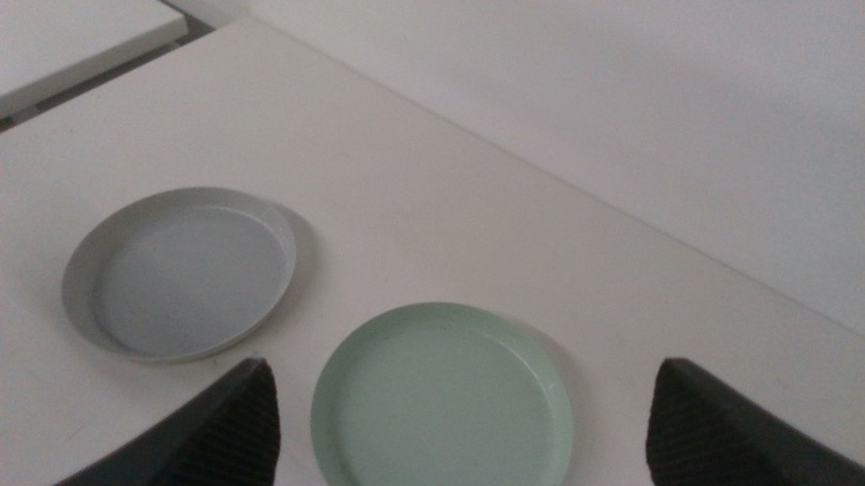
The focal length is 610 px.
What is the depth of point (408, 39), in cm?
65.5
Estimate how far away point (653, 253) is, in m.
0.571
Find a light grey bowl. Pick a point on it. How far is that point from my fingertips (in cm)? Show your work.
Where the fingertips would meet: at (466, 404), depth: about 11.9 cm
Light grey bowl: at (181, 267), depth: about 53.2 cm
Forward = object depth - fingertip depth = 53.2 - 11.9 = 41.3 cm
Right of the fingertips: about -22.4 cm
Down from the fingertips: about -0.9 cm
Straight-line distance = sqrt(forward^2 + right^2 + down^2) = sqrt(41.3^2 + (-22.4)^2 + (-0.9)^2) = 47.0 cm
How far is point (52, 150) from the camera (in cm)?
62.3
